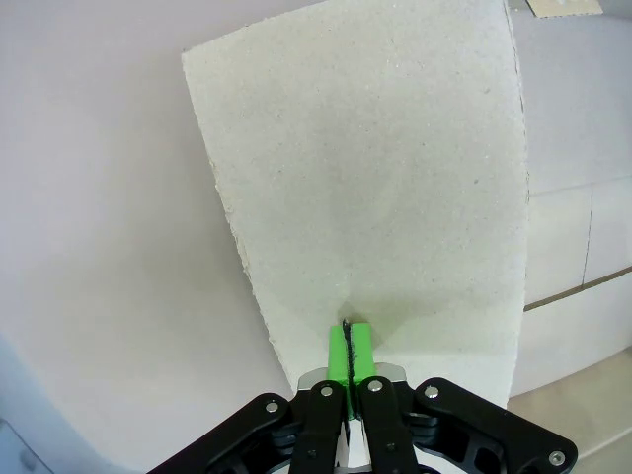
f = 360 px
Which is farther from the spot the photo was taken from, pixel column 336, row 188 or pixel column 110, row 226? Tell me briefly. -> Pixel column 110, row 226 sits farther back.
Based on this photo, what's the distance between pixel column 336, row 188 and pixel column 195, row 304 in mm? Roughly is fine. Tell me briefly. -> It comes to 182 millimeters.
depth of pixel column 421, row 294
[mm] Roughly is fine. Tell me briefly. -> 135 millimeters from the camera.
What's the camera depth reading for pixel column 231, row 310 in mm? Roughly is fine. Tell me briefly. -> It's roughly 262 millimeters from the lens.
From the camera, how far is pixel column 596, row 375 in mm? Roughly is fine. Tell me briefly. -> Around 282 millimeters.
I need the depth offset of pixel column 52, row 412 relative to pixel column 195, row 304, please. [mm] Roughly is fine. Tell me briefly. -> 98 millimeters more distance.
